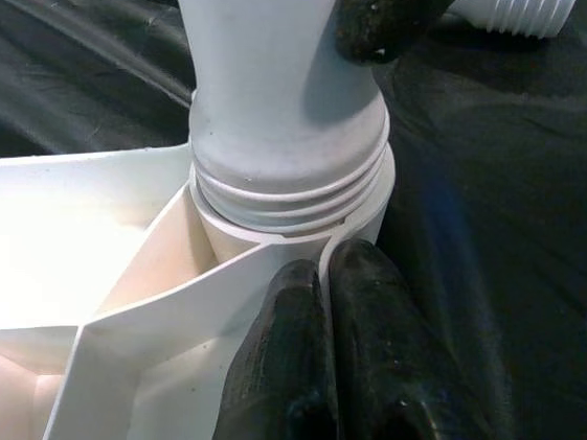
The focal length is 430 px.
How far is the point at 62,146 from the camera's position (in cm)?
19.6

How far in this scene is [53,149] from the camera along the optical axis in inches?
7.68

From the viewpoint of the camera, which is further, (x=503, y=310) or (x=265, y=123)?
(x=503, y=310)

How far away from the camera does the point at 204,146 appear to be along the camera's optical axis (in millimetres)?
91

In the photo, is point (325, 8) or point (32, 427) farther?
point (32, 427)

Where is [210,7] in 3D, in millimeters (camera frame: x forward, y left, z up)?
(71, 14, 36)

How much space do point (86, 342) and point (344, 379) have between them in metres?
0.07

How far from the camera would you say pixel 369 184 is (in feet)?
0.32

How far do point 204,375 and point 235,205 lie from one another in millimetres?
60

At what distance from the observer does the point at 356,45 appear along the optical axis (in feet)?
0.23

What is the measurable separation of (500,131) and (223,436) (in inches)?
6.74

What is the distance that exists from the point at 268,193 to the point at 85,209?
10.9cm

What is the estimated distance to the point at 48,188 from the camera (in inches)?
6.22

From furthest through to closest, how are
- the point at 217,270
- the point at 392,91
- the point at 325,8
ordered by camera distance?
the point at 392,91 > the point at 217,270 > the point at 325,8

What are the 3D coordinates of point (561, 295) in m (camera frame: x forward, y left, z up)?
(0.129, -0.080, -0.022)

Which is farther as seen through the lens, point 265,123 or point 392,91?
point 392,91

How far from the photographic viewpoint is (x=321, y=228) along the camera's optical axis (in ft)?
0.31

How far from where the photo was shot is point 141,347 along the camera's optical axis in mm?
122

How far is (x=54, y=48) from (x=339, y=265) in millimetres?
250

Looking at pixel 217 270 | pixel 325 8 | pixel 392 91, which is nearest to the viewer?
pixel 325 8

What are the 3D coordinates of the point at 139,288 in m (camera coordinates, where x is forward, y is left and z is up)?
(0.124, 0.045, -0.020)

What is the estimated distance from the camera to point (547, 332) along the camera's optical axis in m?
0.12

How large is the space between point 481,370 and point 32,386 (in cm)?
13.3
